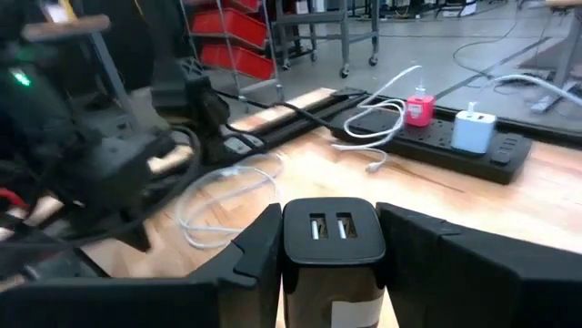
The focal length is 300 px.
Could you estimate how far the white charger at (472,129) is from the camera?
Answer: 374 mm
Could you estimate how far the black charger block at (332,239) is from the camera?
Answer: 91 mm
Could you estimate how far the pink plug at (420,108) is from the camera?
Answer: 452 mm
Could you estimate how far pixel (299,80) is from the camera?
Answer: 3597 mm
